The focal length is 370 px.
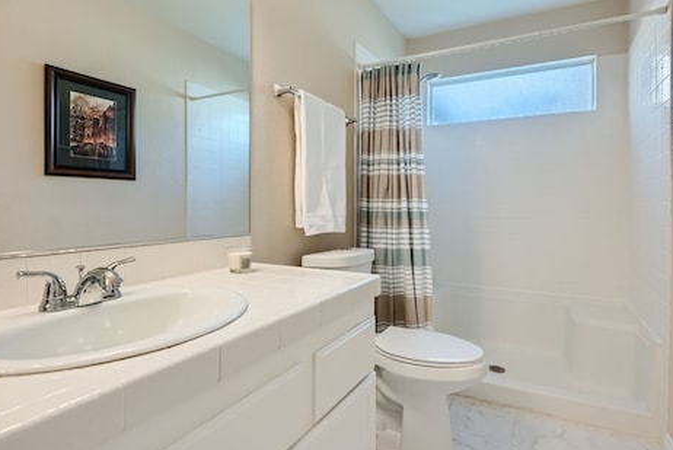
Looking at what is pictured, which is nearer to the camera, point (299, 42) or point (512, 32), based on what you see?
point (299, 42)

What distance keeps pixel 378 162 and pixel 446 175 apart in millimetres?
882

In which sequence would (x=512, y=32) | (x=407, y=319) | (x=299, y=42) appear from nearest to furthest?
(x=299, y=42)
(x=407, y=319)
(x=512, y=32)

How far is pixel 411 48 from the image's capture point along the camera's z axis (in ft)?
9.62

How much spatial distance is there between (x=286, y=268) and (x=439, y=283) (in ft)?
5.88

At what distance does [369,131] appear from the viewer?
219 cm

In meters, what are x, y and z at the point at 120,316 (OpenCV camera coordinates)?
(-0.51, 0.22, 0.94)

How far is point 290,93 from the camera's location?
1.66 m

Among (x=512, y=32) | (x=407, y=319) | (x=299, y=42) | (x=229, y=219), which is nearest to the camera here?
(x=229, y=219)

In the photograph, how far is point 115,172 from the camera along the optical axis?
1093 millimetres

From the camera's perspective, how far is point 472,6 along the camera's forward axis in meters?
2.38

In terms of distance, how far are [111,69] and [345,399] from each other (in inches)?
44.4

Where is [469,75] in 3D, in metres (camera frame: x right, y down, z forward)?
(0.99, -1.11, 2.66)

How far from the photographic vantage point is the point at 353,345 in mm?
1078

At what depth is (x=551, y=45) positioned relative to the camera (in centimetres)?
240

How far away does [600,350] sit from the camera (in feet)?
6.94

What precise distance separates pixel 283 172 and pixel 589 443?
179cm

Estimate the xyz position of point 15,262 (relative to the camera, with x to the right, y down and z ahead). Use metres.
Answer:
(-0.71, 0.08, 0.88)

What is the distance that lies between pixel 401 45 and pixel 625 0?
4.85ft

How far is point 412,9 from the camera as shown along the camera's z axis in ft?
8.07

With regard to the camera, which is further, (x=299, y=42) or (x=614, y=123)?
(x=614, y=123)

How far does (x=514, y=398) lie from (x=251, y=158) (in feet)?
5.68

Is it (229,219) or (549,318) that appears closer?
(229,219)
